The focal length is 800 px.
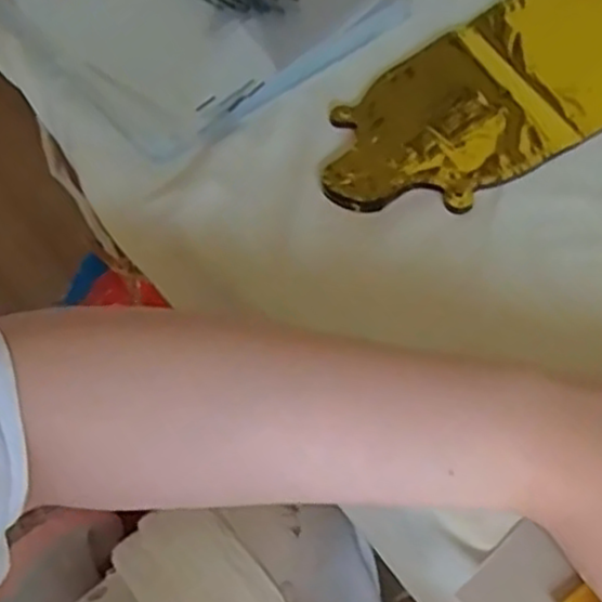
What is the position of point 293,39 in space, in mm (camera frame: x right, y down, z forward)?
(-5, -166, 520)

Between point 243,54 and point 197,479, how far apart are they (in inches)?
11.81

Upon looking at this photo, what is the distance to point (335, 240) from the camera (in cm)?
42.3

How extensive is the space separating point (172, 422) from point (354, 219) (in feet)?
0.558

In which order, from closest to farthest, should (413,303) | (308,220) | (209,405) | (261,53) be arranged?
(209,405) < (413,303) < (308,220) < (261,53)

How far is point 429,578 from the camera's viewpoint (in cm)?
37.6

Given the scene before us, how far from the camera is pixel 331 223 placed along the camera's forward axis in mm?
432

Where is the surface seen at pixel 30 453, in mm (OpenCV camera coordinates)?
(-108, 61, 318)

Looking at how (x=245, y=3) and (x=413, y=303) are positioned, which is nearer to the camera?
(x=413, y=303)

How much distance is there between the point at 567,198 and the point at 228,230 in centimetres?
18.1

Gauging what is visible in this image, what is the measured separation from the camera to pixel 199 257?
16.39 inches

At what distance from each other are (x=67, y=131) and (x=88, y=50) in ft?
0.207

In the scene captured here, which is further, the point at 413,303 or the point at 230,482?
the point at 413,303

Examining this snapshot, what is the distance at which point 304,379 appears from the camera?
0.311 m

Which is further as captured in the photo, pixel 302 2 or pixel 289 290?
pixel 302 2

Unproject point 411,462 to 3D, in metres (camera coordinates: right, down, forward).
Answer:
(0.042, 0.062, 0.303)

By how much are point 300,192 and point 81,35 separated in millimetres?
218

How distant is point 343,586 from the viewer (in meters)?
0.545

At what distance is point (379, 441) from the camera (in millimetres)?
302

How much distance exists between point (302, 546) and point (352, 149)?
0.267m

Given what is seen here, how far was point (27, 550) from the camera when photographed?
2.178ft

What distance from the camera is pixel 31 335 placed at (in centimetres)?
33.0

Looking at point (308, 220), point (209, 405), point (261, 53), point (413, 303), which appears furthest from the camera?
point (261, 53)
